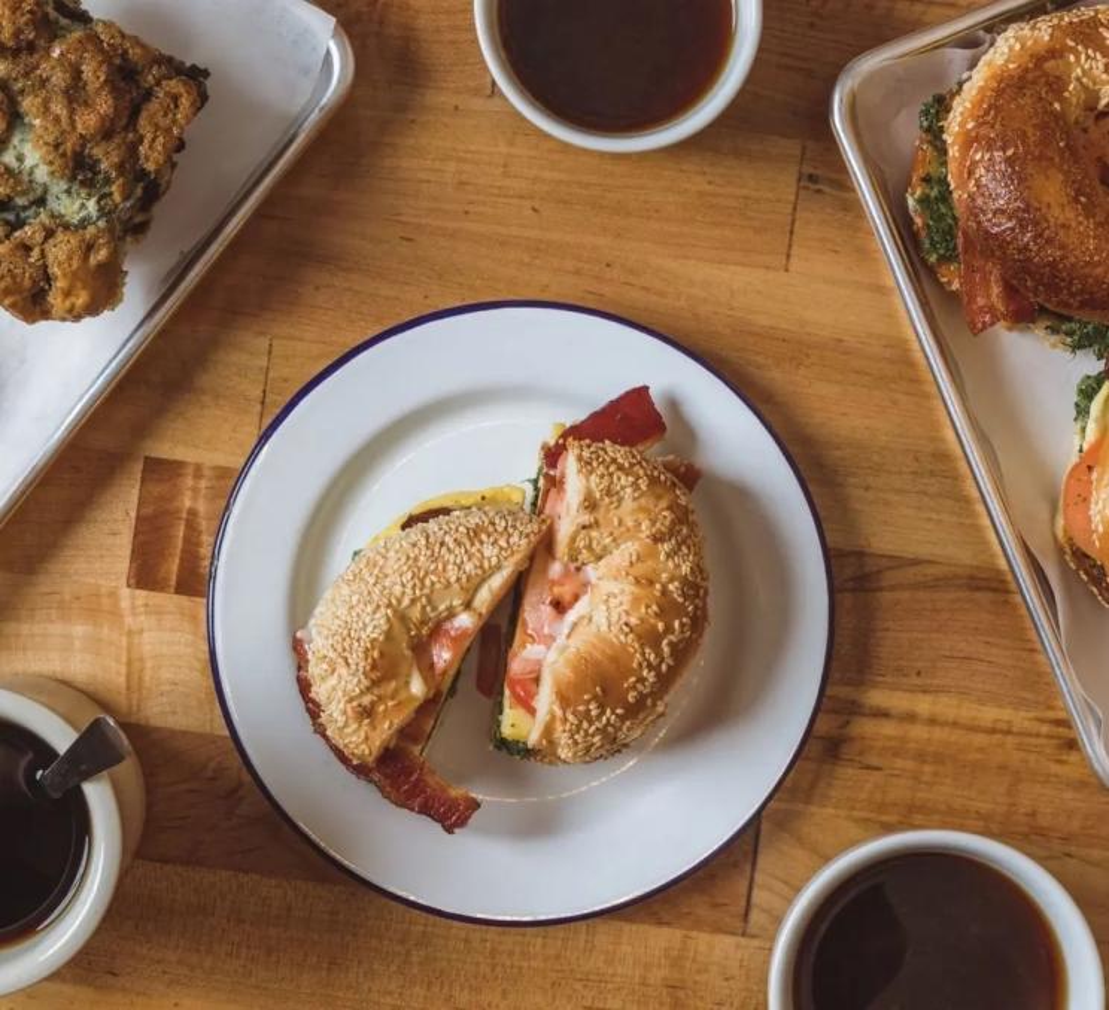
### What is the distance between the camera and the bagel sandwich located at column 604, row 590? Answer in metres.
0.708

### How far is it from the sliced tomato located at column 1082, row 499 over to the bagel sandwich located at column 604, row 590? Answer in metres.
0.188

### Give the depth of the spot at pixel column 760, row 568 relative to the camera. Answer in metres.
0.737

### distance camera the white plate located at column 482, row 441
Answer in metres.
0.742

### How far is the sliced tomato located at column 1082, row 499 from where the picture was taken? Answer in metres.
0.736

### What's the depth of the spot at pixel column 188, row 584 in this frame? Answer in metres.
0.753

